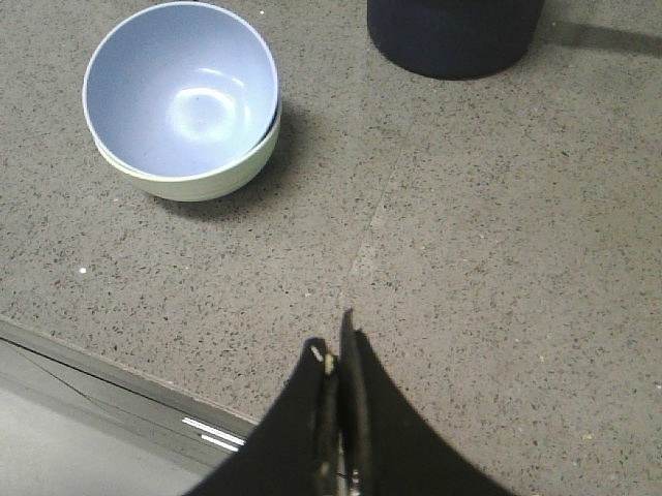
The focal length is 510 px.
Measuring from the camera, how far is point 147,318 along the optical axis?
1.107ft

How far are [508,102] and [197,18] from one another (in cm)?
26.2

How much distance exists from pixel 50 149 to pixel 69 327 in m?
0.170

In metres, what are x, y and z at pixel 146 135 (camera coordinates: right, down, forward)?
(-0.135, -0.075, 0.382)

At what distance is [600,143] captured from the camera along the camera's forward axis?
0.409 meters

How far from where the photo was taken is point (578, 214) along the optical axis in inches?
14.63

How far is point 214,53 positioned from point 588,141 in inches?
11.86

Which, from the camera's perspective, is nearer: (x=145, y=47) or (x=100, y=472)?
(x=145, y=47)

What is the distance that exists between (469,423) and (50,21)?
54.3cm

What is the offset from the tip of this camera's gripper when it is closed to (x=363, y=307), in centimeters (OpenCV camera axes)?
(2.1, 1.5, 22.0)

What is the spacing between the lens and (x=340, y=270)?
0.353m

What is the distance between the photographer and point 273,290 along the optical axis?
34.5 cm

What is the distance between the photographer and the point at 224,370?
31.6 centimetres

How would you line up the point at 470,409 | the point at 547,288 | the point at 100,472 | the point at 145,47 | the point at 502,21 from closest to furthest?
1. the point at 470,409
2. the point at 547,288
3. the point at 145,47
4. the point at 502,21
5. the point at 100,472

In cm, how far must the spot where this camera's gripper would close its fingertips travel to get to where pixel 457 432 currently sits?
20.5

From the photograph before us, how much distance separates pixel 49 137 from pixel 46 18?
0.181 m

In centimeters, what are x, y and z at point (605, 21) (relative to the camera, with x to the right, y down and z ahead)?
(26.9, -20.8, 49.7)

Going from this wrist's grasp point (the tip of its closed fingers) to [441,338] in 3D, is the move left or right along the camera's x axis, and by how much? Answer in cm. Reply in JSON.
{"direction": "right", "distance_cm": 6.9}

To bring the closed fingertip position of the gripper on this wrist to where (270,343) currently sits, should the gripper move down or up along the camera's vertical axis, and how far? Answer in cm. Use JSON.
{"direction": "down", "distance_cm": 3.7}

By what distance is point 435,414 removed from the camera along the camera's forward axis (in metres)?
0.297

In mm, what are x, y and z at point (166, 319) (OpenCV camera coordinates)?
(-106, 55, 336)

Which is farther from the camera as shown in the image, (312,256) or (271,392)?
(312,256)

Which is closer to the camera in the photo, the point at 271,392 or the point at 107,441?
the point at 271,392

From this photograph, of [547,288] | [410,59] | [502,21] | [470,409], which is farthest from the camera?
[410,59]

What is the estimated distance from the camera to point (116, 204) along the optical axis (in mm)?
391

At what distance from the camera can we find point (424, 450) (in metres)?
0.071

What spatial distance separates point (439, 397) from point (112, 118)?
0.289 metres
